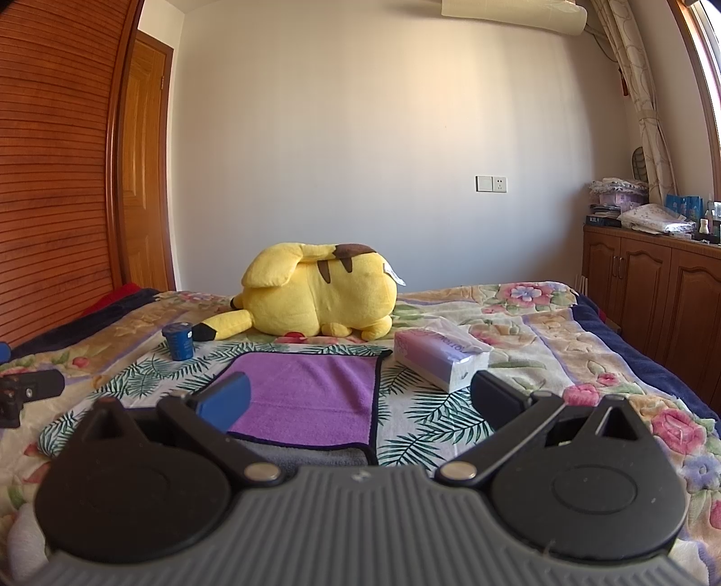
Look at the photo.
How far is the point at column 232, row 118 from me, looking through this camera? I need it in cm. ~165.7 cm
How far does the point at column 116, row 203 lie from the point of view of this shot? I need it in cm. ~84.8 cm
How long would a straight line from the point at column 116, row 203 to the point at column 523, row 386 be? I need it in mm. ~1223 mm
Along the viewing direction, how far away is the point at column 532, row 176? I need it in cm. ~155.7 cm
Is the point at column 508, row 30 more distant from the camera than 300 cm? no
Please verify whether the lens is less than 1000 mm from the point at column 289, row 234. no
